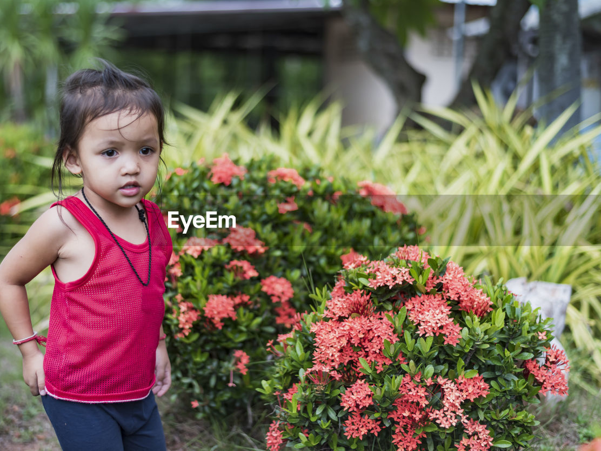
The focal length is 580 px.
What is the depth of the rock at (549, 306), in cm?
254.7
